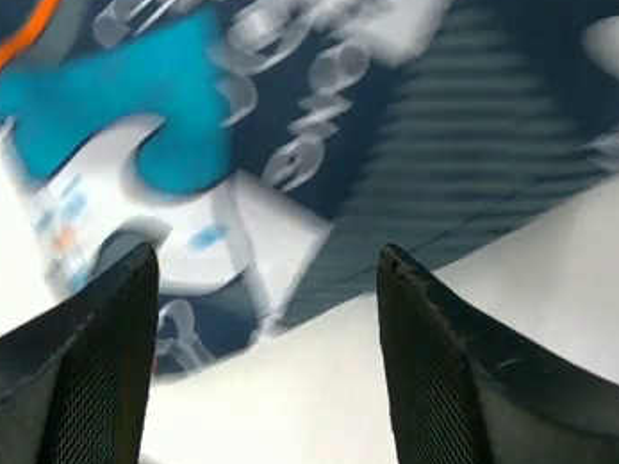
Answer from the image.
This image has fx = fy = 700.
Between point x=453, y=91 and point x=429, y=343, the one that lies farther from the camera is point x=453, y=91.
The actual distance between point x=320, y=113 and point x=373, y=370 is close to 3.5 inches.
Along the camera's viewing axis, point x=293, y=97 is 9.0 inches out.
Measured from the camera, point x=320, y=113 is 8.9 inches away.
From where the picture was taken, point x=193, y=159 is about 9.8 inches away.
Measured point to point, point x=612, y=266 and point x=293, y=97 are 4.4 inches apart.
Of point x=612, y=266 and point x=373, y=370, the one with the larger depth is point x=373, y=370.
